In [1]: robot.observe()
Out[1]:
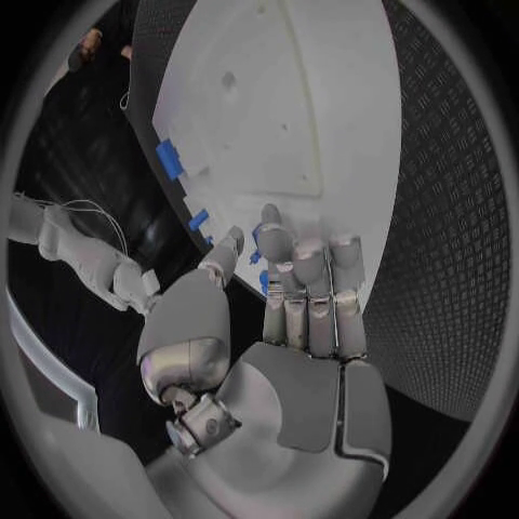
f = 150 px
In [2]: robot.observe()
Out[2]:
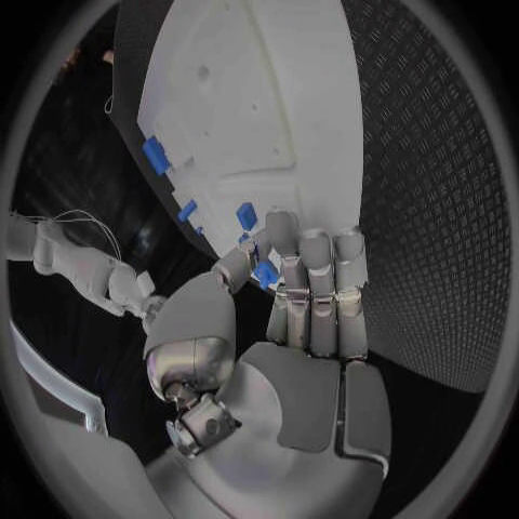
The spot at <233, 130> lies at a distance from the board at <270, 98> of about 5 centimetres.
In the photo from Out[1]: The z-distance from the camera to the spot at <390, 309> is 11 centimetres.
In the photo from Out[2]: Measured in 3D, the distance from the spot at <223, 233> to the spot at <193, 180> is 10 centimetres.
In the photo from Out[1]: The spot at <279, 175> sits 11 centimetres from the camera.
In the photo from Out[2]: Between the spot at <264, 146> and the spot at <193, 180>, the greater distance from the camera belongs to the spot at <193, 180>.
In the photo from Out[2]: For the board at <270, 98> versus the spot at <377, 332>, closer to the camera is the board at <270, 98>.
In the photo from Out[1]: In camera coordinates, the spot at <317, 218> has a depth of 11 centimetres.
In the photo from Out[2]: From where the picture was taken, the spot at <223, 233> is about 29 centimetres away.
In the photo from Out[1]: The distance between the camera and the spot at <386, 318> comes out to 12 centimetres.
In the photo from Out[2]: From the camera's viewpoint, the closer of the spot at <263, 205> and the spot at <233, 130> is the spot at <233, 130>.
